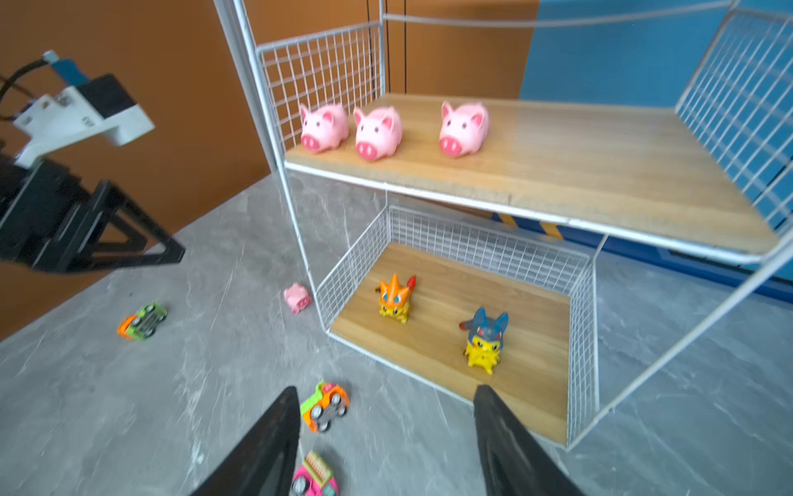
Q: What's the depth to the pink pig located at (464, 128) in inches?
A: 8
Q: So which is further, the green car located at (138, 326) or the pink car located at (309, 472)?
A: green car
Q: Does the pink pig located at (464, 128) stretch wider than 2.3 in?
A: No.
